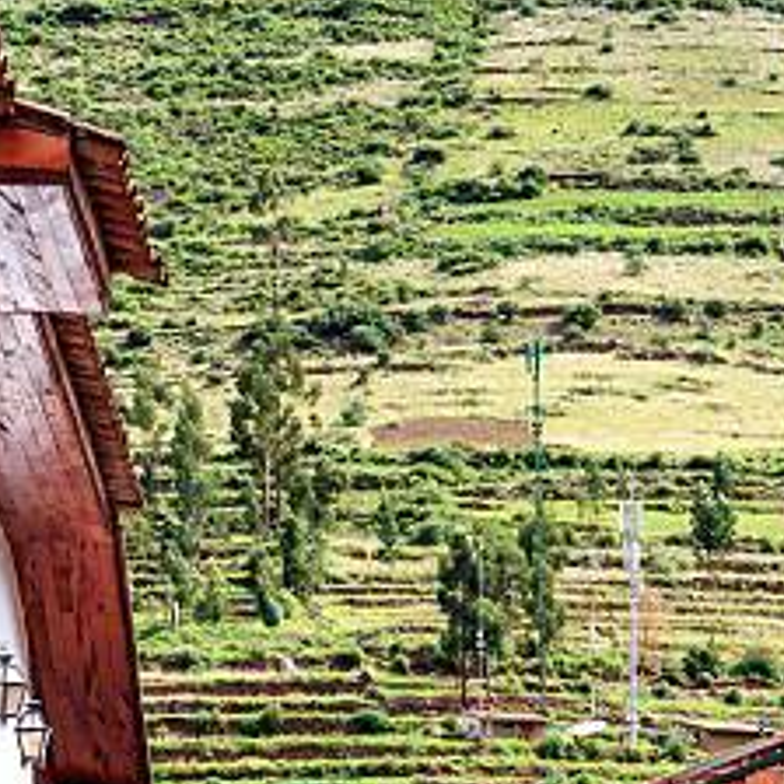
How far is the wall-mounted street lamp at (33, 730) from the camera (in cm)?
2143.8
